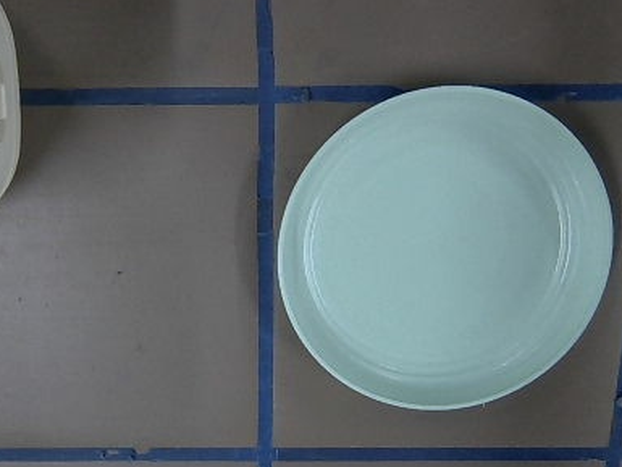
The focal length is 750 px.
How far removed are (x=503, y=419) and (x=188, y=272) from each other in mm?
234

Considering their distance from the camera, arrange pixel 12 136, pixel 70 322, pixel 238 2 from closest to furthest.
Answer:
1. pixel 12 136
2. pixel 238 2
3. pixel 70 322

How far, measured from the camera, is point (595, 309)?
472mm

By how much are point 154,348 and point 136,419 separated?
5.3cm

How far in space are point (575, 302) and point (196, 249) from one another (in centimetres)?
24.0

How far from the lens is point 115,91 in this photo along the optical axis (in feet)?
1.46

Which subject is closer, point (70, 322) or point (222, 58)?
point (222, 58)

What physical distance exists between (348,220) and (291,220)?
37 mm

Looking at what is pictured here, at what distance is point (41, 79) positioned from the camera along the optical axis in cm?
44.0

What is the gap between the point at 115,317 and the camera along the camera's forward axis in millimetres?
477

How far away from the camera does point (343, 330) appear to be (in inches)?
18.71

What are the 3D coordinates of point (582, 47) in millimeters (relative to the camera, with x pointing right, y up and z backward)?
(159, 109, -456)

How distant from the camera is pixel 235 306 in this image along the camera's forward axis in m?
0.48

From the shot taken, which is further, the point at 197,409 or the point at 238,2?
the point at 197,409

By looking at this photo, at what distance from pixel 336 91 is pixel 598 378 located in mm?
258

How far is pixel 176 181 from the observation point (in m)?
0.46

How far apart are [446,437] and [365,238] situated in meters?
0.15

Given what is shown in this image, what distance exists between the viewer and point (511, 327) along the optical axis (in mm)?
486

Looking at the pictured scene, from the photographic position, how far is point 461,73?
45.5cm

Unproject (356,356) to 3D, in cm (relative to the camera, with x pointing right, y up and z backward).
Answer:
(2.9, -7.9, -47.9)

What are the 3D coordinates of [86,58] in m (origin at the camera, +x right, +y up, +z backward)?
(-0.133, 0.103, -0.439)

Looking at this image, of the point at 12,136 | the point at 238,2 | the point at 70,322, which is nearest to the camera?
the point at 12,136
